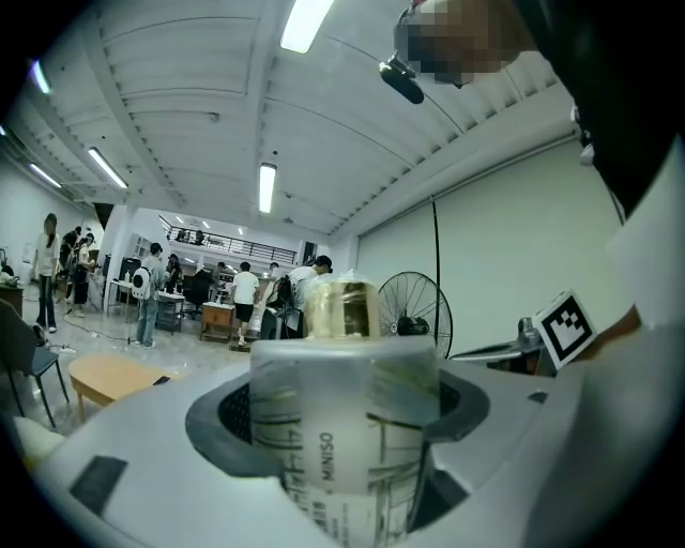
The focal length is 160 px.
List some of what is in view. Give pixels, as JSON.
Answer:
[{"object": "container", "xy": [345, 429]}]

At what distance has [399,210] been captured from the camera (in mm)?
2324

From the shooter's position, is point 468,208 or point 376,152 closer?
point 468,208

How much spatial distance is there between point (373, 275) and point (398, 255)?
66.8 centimetres

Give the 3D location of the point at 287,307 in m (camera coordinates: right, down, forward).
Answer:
(-0.536, 0.339, 1.518)

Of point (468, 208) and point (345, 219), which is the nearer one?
point (468, 208)

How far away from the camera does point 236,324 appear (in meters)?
3.207

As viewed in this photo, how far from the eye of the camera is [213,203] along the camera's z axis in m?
3.130

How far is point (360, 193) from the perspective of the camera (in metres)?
2.563

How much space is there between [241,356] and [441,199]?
403.5cm

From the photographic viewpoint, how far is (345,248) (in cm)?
361.5

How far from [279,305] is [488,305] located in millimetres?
2040

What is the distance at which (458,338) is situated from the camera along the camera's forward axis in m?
1.372

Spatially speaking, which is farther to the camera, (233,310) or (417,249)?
(233,310)

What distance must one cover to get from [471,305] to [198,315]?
542.4 cm

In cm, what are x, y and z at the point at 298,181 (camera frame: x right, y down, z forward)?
(-72.4, -152.0, 240.3)

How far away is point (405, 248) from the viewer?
2.249 metres

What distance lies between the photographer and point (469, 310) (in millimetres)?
1331
